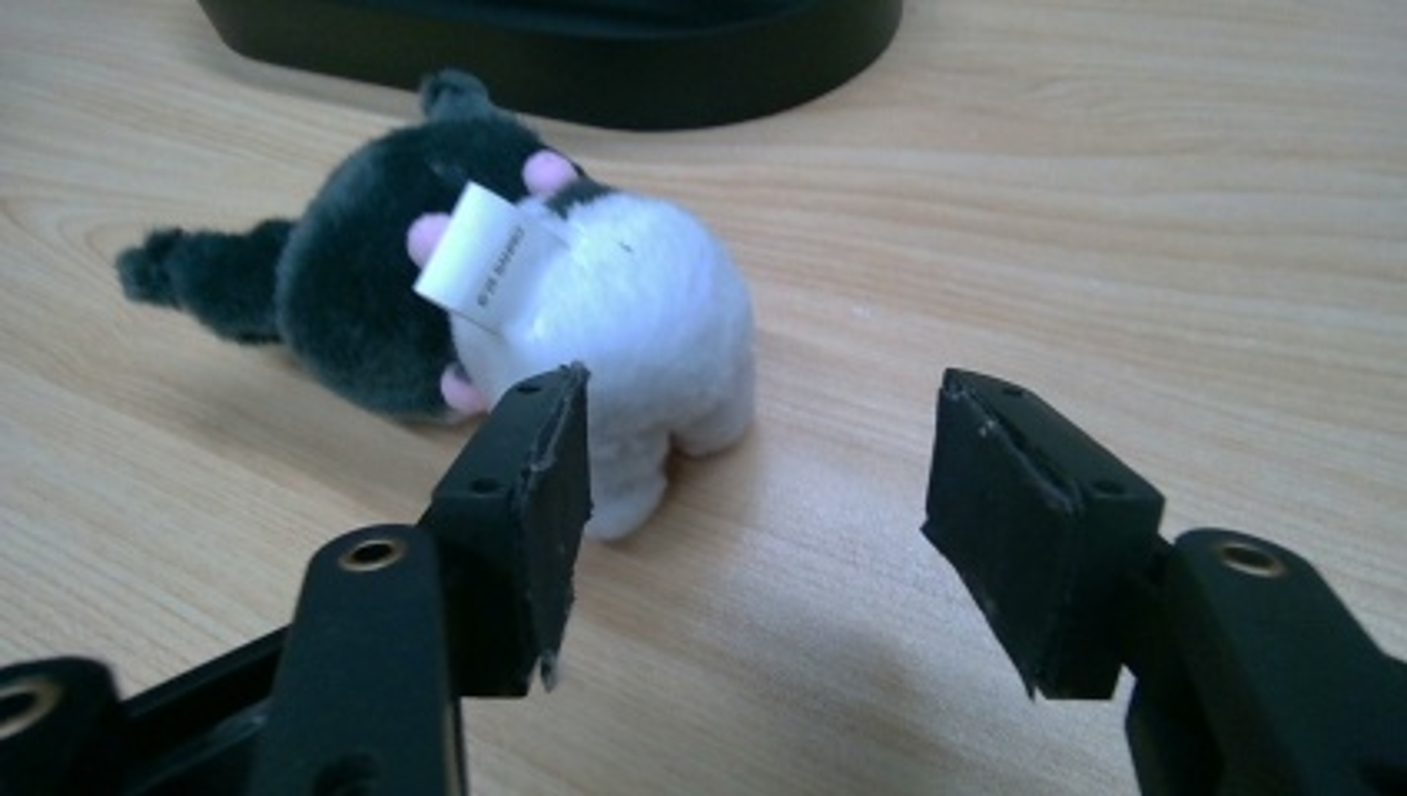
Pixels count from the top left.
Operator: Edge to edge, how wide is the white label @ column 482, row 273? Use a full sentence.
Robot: The physical width of the white label @ column 482, row 273 comes out to 1.4cm.
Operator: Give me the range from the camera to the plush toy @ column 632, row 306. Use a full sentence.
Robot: The plush toy @ column 632, row 306 appears at a camera distance of 11.0cm.
